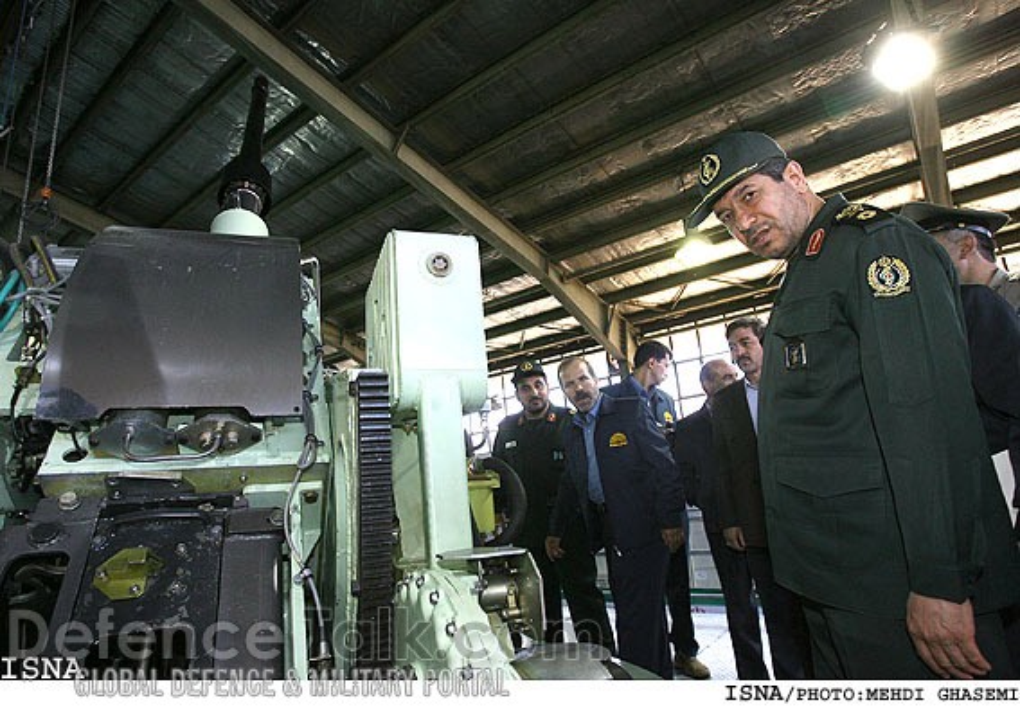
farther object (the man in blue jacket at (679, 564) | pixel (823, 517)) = man in blue jacket at (679, 564)
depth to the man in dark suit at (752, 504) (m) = 2.57
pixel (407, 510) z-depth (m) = 1.61
